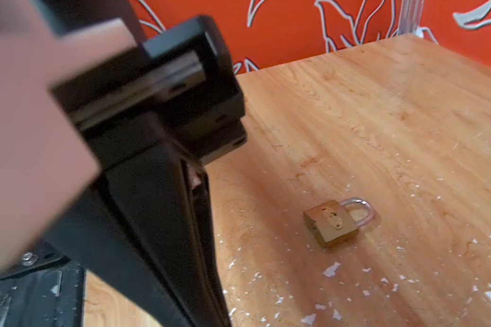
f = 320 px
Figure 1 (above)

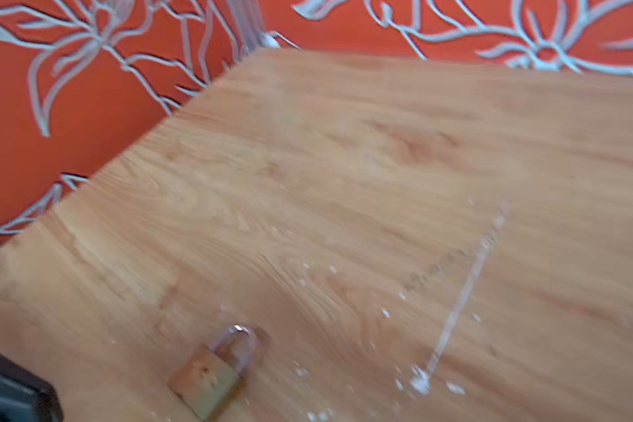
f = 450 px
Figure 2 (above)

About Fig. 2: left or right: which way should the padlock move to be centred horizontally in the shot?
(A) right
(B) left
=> A
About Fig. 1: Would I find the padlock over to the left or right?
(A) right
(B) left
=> A
